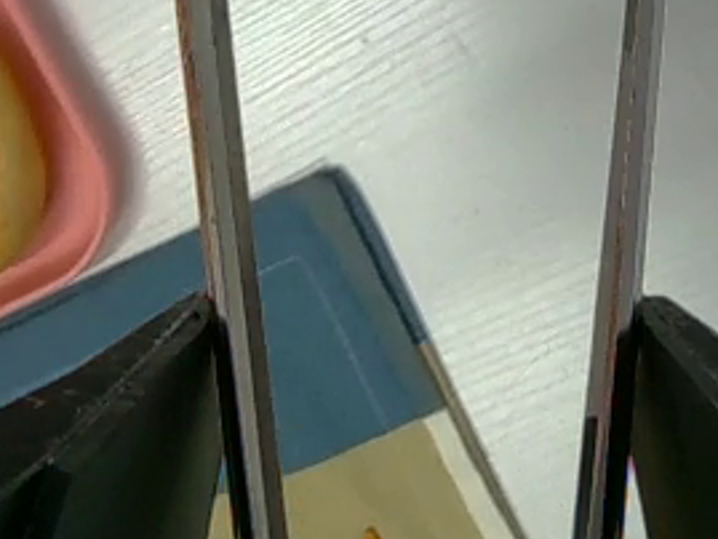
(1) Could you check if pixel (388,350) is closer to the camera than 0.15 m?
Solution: no
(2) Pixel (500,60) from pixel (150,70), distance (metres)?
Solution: about 0.103 m
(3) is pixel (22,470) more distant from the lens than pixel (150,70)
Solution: no
